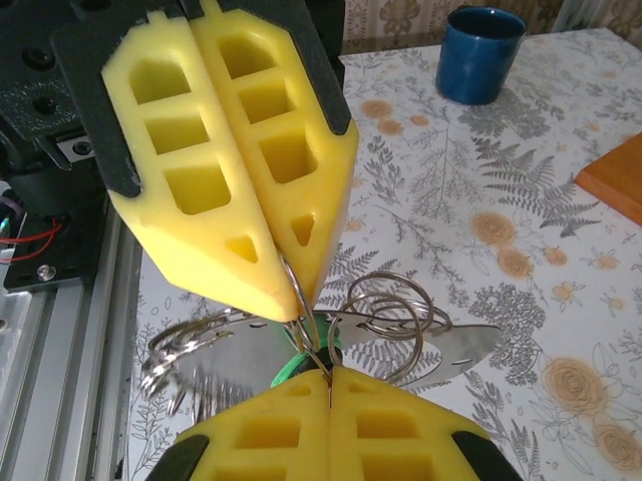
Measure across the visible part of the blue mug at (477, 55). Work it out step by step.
True size: about 8.4 cm
Edges: (441, 47), (511, 64)
Size in the image = sqrt((511 - 441)^2 + (64 - 47)^2) = 72 px
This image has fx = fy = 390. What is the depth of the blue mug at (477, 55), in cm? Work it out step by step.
Distance from the camera = focal length * true size / size in the image = 390 * 8.4 / 72 = 45.5 cm
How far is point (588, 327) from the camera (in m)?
0.302
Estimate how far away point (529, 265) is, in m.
0.339
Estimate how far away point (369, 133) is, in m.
0.458
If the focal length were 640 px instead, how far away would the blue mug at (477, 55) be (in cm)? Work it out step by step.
Distance from the camera = focal length * true size / size in the image = 640 * 8.4 / 72 = 74.7 cm
